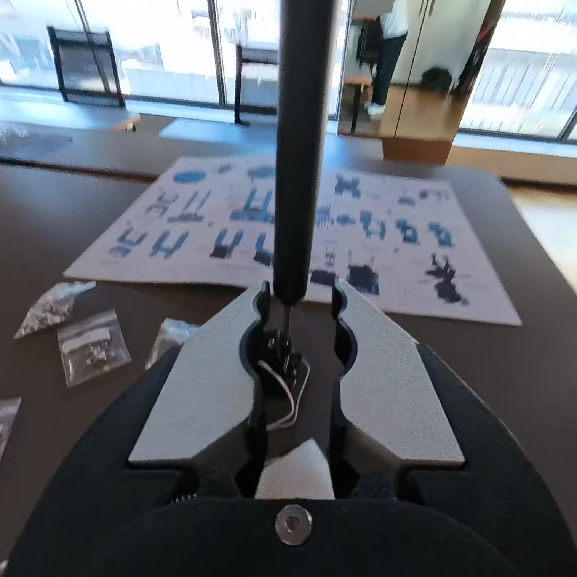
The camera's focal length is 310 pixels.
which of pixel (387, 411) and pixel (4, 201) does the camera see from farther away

Pixel (4, 201).

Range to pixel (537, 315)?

266 mm.

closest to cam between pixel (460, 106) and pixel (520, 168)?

Pixel (460, 106).

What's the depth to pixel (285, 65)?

88 mm.

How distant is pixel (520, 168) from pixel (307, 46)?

3701 mm.

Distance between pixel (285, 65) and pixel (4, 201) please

451 mm.

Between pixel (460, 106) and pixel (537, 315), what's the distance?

2782 mm.

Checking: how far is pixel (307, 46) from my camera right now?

84 mm.

